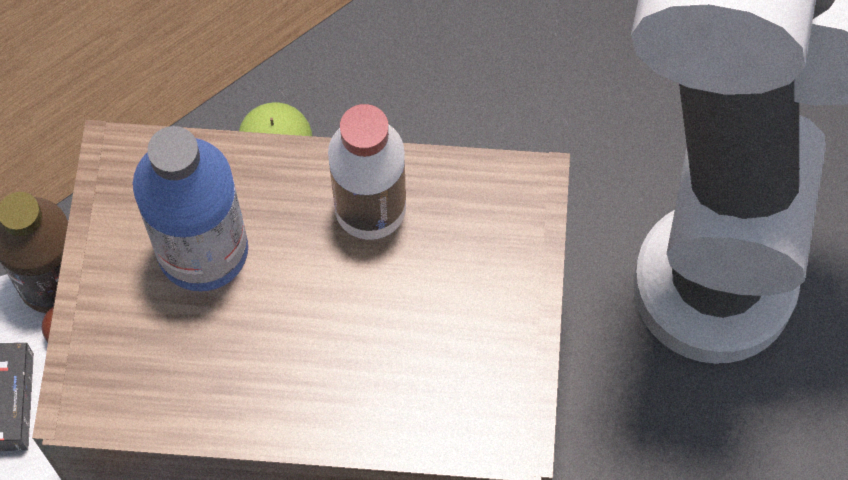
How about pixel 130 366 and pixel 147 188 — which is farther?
pixel 130 366

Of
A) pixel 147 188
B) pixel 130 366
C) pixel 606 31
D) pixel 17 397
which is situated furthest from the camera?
pixel 606 31

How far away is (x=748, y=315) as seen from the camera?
1.422 metres

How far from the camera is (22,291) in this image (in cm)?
142.7

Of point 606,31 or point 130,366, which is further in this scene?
point 606,31

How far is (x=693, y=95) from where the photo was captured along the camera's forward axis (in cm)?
112.6

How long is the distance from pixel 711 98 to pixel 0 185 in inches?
62.01

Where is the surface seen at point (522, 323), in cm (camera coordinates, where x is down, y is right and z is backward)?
(5.5, 6.5, -122.2)

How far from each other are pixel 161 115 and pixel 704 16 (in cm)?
162.6

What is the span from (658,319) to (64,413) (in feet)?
1.554

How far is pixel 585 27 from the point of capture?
5.119 feet

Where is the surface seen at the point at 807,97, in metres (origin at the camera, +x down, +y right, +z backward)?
(-0.088, 0.237, -1.138)

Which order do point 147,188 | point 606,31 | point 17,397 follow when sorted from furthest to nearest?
point 606,31
point 17,397
point 147,188

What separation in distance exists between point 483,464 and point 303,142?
0.260m

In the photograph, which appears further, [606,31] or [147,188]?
[606,31]

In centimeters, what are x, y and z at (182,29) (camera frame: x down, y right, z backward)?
(-29.5, -33.9, -259.0)

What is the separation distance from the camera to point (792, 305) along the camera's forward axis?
56.16 inches

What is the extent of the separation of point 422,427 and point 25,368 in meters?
0.376

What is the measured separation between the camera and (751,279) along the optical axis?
1301 mm

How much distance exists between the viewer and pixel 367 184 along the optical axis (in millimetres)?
1166

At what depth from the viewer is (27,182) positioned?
249.9 centimetres

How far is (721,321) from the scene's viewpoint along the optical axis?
1.420 metres

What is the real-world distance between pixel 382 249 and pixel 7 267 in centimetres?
31.8
